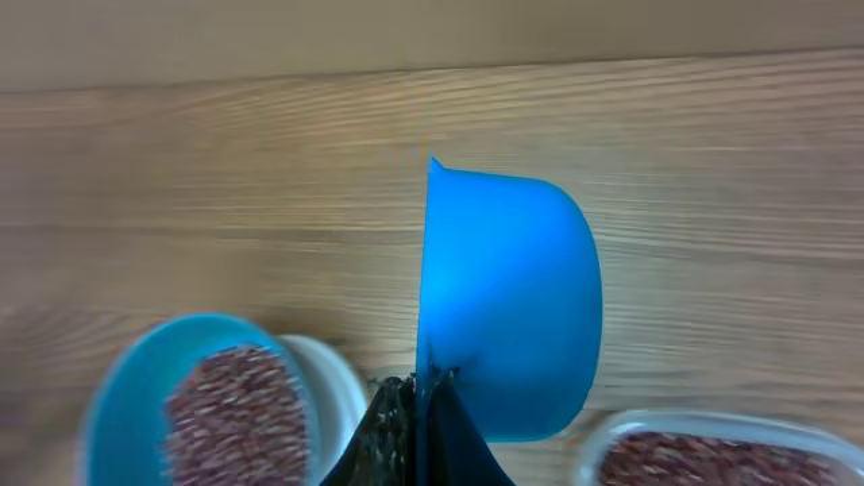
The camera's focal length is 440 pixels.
<question>In the real world, how wide is the small blue scoop at (510, 294)?</question>
<answer>4.5 centimetres</answer>
<question>What distance separates the small blue scoop at (510, 294) from the camera?</question>
<answer>10.2 centimetres</answer>
<question>What is the longest dimension of the small blue scoop at (510, 294)?</question>
<answer>6.9 centimetres</answer>
